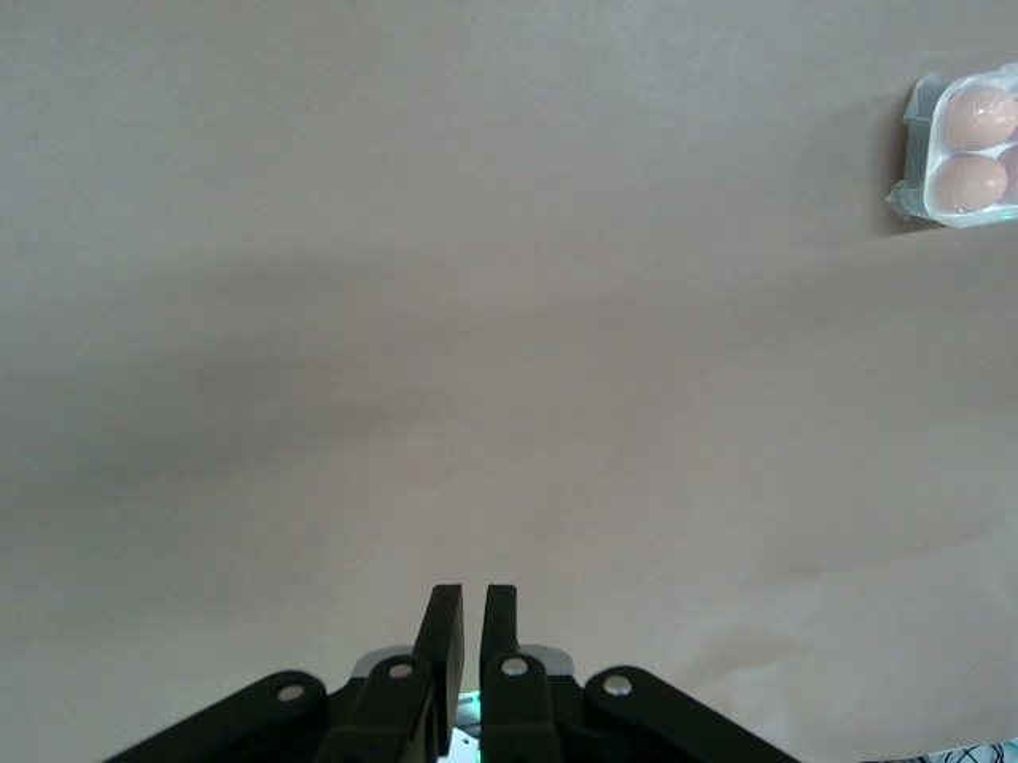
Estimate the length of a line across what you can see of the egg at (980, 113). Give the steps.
Real span ≈ 4.1 cm
Opposite edges: (980, 85), (980, 148)
Span in the image = 148 - 85 = 63 px
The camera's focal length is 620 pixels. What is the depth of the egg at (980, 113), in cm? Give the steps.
Depth = focal length · real span / span in the image = 620 · 4.1 / 63 = 40.3 cm
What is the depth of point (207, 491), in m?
0.504
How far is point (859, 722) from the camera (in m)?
0.733
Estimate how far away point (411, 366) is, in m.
0.484
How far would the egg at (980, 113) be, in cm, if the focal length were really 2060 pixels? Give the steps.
Depth = focal length · real span / span in the image = 2060 · 4.1 / 63 = 134.1 cm
